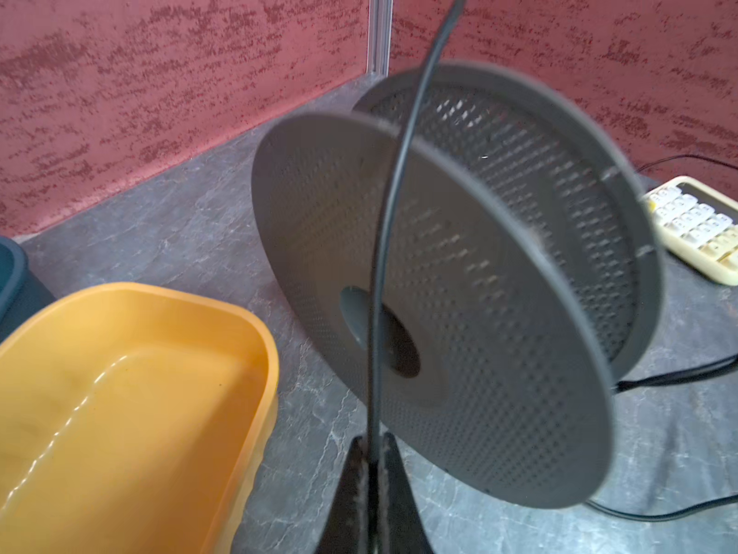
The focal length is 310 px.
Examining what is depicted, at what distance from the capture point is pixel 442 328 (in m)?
0.11

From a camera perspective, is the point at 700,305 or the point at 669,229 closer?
the point at 700,305

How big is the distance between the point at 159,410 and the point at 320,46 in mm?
559

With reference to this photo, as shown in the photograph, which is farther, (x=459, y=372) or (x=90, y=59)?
(x=90, y=59)

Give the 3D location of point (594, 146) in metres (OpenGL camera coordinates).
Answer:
(0.078, 0.042, -0.107)

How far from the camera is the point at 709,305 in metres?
0.31

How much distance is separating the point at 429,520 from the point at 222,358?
7.07 inches

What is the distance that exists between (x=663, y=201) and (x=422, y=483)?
0.41 m

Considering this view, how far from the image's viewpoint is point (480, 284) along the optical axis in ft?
0.29

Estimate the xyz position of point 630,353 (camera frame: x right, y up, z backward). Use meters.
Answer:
(0.114, -0.031, -0.135)

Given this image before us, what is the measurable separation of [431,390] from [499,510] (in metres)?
0.12

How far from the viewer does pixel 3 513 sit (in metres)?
0.19

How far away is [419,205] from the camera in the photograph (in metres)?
0.09

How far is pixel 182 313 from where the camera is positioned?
0.22 metres

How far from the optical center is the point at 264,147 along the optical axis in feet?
0.45

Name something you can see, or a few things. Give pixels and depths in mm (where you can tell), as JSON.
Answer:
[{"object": "cable", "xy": [392, 201]}, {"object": "yellow tray", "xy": [124, 383], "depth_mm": 234}]

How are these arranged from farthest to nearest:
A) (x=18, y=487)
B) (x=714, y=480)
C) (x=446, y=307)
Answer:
(x=714, y=480) > (x=18, y=487) > (x=446, y=307)

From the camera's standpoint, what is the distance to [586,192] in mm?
116
